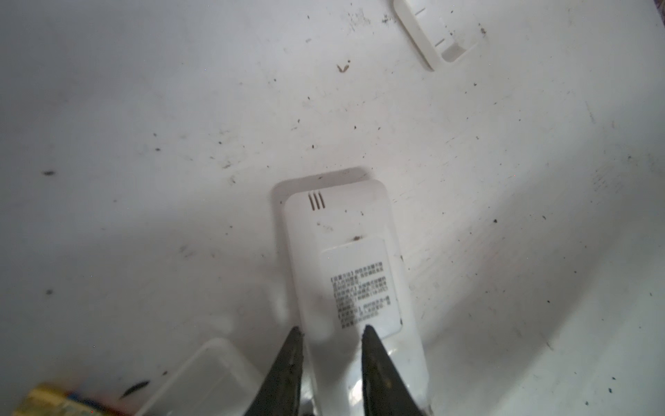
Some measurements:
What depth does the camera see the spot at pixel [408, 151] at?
5.4 in
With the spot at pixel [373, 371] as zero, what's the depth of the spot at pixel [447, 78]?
3.3 in
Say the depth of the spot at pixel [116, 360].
3.5 in
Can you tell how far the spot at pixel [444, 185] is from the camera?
5.6 in
